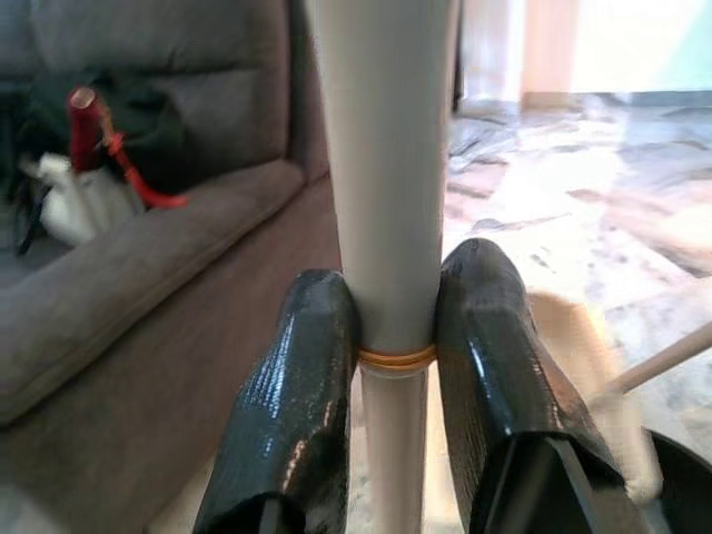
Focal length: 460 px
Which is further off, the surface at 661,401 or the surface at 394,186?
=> the surface at 661,401
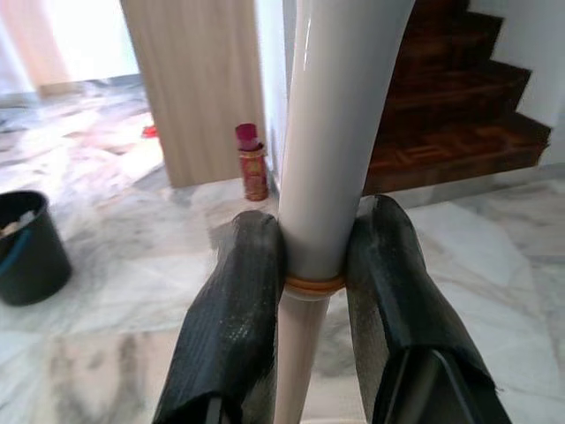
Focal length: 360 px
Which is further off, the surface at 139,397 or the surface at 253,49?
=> the surface at 253,49
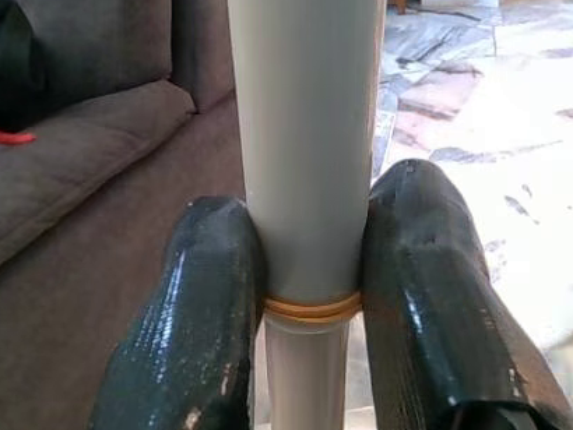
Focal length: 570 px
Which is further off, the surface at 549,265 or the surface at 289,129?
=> the surface at 549,265
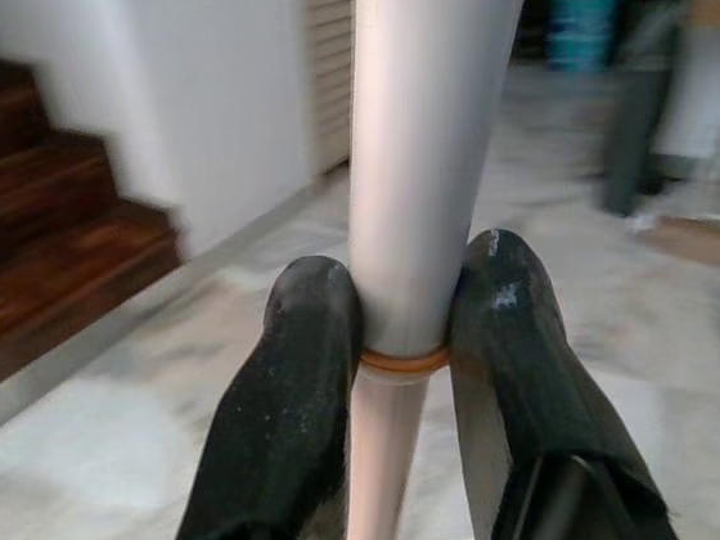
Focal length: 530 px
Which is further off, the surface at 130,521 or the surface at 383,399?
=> the surface at 130,521
